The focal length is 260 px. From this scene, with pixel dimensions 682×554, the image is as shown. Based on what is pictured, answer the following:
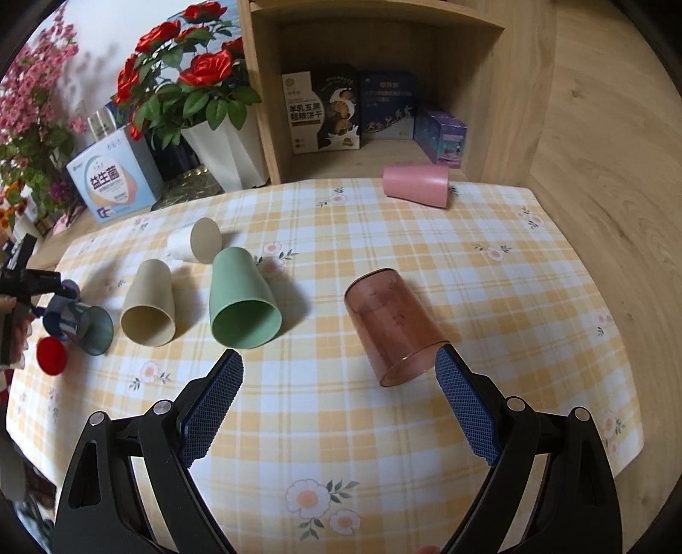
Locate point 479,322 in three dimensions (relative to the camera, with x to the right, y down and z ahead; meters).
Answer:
(0.163, 0.045, 0.267)

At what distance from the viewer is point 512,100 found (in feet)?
1.027

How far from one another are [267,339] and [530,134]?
59.7 centimetres

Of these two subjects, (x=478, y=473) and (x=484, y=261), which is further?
(x=484, y=261)

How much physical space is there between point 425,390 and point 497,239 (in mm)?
269

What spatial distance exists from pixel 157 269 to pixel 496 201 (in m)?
0.567

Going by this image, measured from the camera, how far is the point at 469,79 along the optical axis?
379mm

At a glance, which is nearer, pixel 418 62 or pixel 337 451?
pixel 337 451

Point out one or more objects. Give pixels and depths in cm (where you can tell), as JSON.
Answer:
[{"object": "blue cup", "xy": [53, 318]}, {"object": "pink cup", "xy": [416, 186], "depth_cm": 38.0}, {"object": "cream cup", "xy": [149, 303], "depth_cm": 23.2}, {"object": "translucent brown cup", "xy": [392, 324], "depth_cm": 20.6}, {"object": "green cup", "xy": [241, 298], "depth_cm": 22.0}]

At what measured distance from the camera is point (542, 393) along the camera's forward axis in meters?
0.202

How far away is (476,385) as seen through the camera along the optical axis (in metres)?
0.079

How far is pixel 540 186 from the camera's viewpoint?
40.3 cm

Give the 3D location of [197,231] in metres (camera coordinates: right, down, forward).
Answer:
(-0.187, -0.069, 0.314)

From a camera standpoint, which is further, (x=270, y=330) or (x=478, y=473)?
(x=270, y=330)

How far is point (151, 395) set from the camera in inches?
8.97

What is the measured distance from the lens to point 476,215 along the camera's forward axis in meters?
0.390

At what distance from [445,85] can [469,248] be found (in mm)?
484

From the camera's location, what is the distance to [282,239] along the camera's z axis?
0.372 metres
